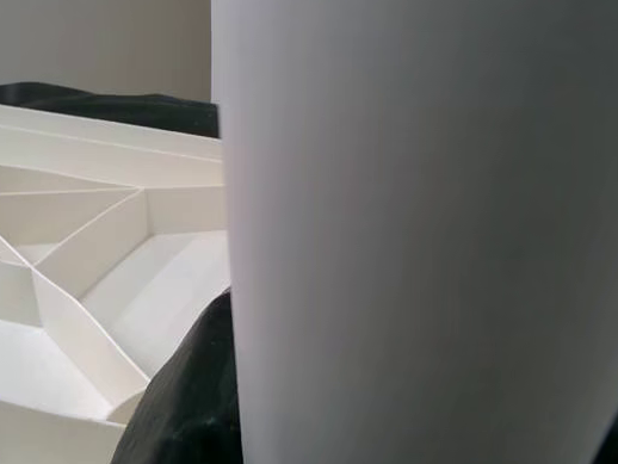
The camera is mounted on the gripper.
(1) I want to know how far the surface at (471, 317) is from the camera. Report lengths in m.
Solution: 0.05 m.
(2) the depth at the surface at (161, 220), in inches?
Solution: 13 in.
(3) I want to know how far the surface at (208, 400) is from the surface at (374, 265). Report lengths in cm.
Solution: 3 cm.
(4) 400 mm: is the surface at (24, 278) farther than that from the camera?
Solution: Nope.
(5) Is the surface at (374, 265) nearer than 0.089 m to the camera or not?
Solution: Yep.
